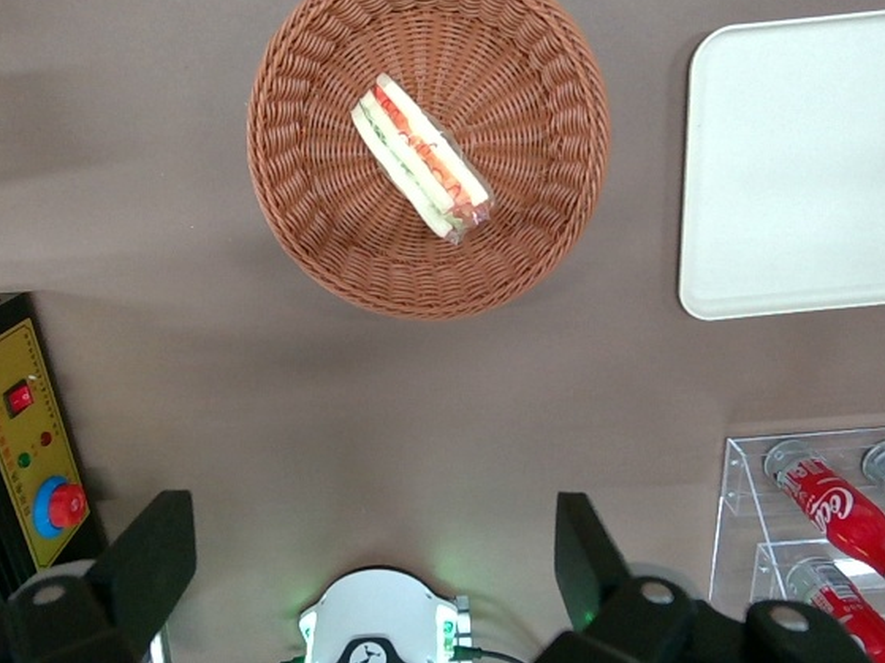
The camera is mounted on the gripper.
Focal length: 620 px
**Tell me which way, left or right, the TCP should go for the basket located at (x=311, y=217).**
left

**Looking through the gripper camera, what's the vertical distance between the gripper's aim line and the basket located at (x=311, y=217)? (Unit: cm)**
6.4cm up

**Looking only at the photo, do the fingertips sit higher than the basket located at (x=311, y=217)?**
no

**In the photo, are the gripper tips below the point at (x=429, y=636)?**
no

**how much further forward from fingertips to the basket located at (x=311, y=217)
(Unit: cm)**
approximately 39.8cm

